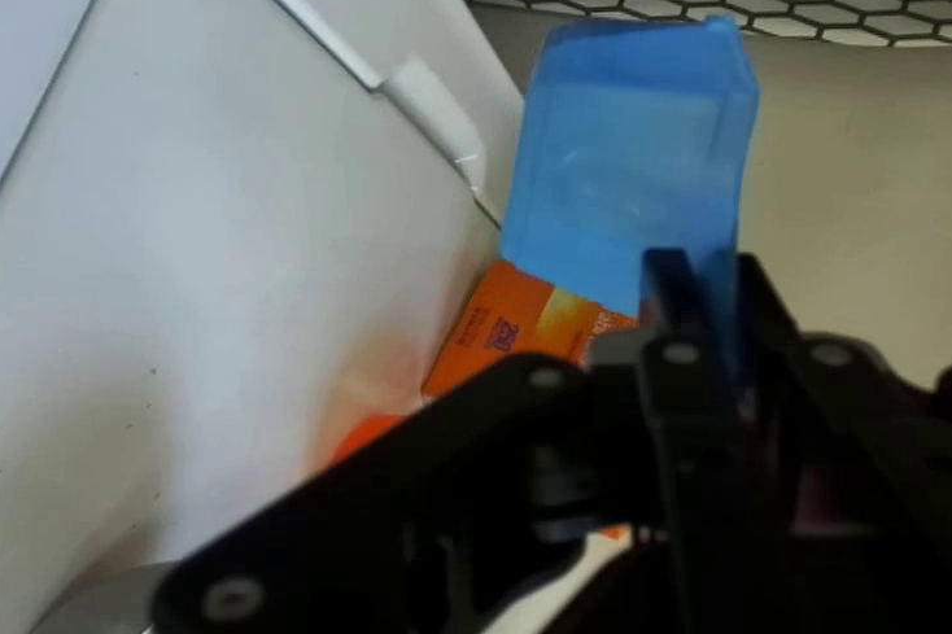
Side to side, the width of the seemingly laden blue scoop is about 0.043 meters.
